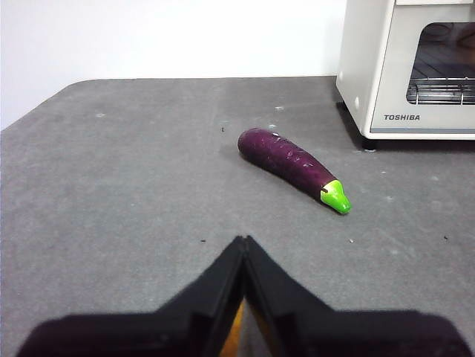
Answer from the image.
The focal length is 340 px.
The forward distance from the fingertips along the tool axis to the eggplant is 24 centimeters.
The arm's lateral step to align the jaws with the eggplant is 5 centimeters to the right.
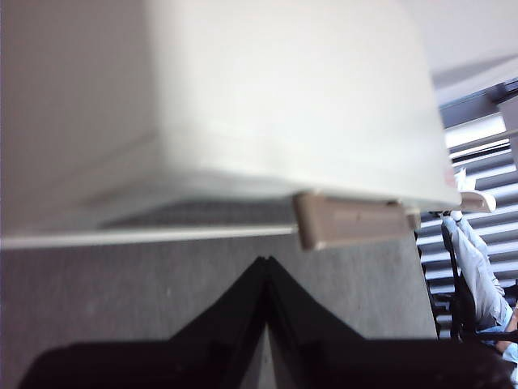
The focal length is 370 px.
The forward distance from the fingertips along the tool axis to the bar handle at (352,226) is 7 centimeters.
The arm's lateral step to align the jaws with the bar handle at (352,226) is 4 centimeters to the right.
